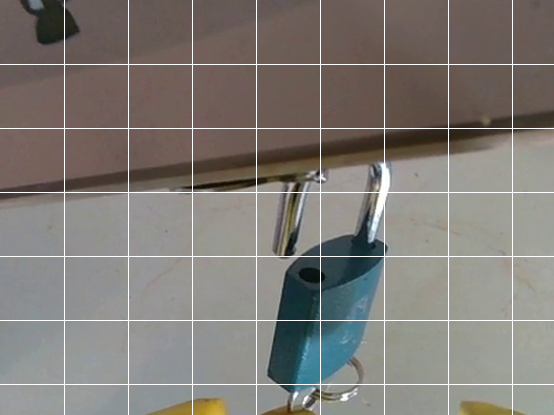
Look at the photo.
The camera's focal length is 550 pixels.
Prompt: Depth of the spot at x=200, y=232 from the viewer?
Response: roughly 18.3 centimetres

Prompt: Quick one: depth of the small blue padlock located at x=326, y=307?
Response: roughly 9.5 centimetres

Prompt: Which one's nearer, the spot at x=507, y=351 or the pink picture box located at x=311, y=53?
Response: the pink picture box located at x=311, y=53

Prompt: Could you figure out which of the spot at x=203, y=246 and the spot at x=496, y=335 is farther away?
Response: the spot at x=203, y=246

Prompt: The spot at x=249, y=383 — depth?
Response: roughly 20.4 centimetres

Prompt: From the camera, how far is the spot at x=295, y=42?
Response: roughly 4.9 centimetres

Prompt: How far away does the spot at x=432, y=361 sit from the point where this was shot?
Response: roughly 16.2 centimetres

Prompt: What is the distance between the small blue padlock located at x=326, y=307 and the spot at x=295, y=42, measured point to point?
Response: roughly 5.6 centimetres

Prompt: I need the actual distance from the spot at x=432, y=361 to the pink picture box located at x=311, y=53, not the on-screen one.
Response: roughly 13.7 centimetres

